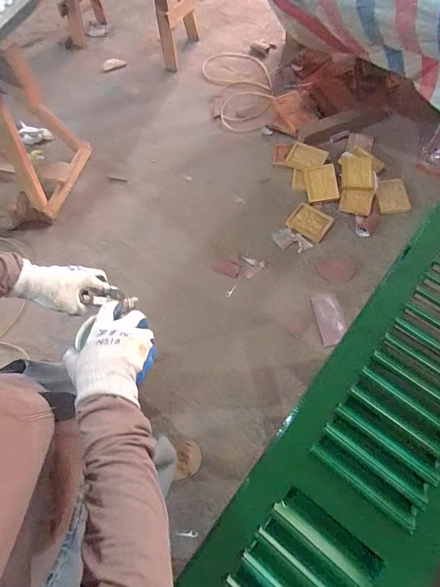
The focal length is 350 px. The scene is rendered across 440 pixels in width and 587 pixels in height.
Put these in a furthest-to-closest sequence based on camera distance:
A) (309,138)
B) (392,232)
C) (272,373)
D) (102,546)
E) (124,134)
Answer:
(124,134) → (309,138) → (392,232) → (272,373) → (102,546)

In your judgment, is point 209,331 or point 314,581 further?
point 209,331

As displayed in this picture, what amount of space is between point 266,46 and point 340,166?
966mm

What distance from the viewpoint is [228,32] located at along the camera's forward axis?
2065 mm

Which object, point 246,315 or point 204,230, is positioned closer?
point 246,315

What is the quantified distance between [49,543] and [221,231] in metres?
1.324

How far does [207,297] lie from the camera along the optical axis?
4.831ft

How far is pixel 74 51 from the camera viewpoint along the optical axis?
2.213 metres

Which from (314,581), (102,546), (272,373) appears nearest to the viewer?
(102,546)

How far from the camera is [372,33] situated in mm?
1200

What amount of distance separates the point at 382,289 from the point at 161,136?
1.545m

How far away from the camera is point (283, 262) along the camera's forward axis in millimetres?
1477

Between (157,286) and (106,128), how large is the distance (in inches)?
39.48

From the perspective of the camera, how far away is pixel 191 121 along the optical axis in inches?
73.03

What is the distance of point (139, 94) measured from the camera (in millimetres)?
1997

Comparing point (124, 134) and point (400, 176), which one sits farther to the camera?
point (124, 134)

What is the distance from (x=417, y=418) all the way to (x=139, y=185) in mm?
1546

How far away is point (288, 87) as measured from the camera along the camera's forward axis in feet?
6.143

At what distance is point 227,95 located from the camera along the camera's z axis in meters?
1.911

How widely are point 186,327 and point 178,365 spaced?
0.160 metres

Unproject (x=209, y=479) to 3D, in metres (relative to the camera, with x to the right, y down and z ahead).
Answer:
(-0.036, 0.631, 1.178)

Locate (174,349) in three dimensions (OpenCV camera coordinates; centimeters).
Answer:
(-18.0, 22.2, 137.1)

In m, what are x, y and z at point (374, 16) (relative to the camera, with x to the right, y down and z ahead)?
(0.511, -0.918, 1.151)
